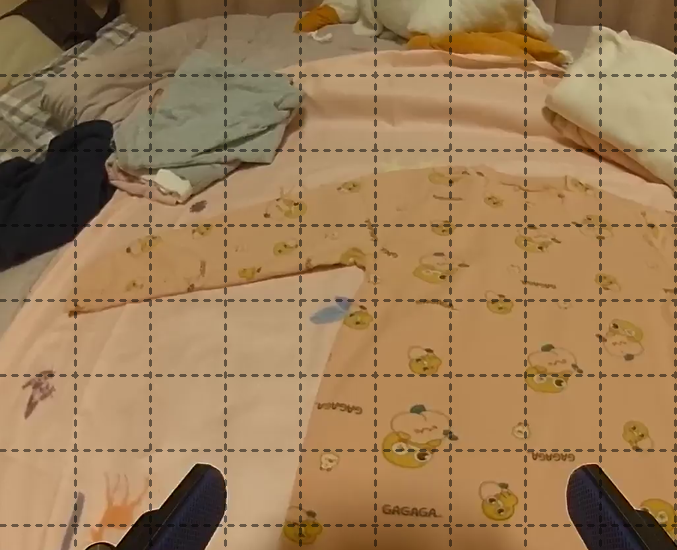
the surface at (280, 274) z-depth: 38 cm
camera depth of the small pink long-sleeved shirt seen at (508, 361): 28 cm
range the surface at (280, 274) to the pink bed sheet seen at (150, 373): 15 cm
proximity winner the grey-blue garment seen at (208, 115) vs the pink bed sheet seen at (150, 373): The pink bed sheet
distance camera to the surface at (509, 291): 33 cm
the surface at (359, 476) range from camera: 23 cm
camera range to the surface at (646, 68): 42 cm
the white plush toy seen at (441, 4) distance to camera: 65 cm
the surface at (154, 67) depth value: 79 cm
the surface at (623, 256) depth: 34 cm
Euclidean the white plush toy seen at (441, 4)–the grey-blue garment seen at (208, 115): 48 cm
